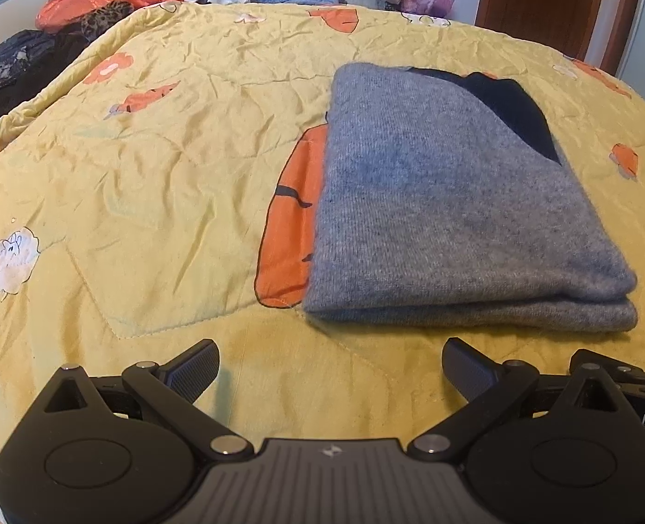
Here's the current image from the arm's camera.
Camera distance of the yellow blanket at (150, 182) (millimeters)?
~238 millimeters

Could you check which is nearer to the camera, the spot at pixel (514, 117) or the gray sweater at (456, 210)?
the gray sweater at (456, 210)

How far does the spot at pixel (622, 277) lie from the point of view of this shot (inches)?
~5.8 inches

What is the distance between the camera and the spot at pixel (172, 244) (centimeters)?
~20.4 centimeters

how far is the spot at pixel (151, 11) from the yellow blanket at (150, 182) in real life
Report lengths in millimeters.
~575 millimeters

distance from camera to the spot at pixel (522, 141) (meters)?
~0.233 meters

